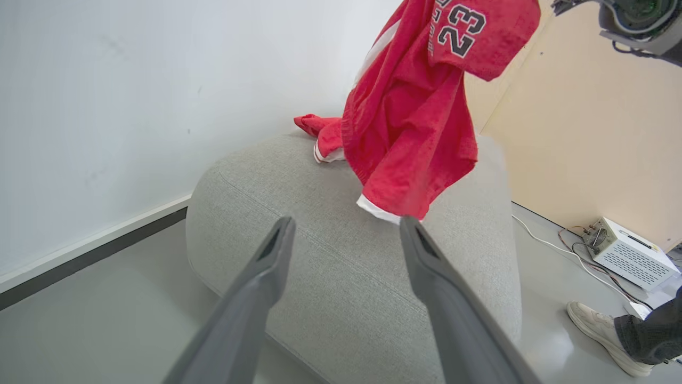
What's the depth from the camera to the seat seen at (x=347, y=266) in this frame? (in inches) about 13.5 in
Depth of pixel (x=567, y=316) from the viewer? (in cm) about 90.4 cm
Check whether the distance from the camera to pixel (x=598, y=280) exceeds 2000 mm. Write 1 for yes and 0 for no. 0
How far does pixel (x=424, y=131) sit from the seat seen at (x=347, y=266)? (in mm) about 192 mm
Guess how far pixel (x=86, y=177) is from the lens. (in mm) about 461 mm
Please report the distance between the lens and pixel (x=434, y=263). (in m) about 0.080 m
